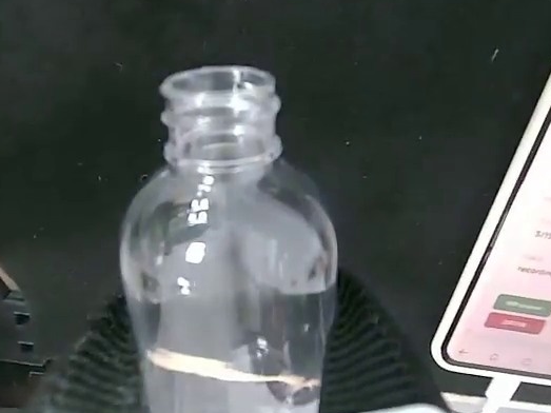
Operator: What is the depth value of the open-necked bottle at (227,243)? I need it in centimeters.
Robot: around 10.3 centimeters
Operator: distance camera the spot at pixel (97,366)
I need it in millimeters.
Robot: around 94 millimeters
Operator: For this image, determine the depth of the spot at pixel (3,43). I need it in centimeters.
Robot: around 16.1 centimeters
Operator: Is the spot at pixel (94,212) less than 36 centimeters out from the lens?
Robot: yes
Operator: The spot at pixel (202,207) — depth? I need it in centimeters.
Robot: around 10.5 centimeters
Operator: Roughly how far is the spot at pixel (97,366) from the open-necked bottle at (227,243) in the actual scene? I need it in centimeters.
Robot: around 3.6 centimeters
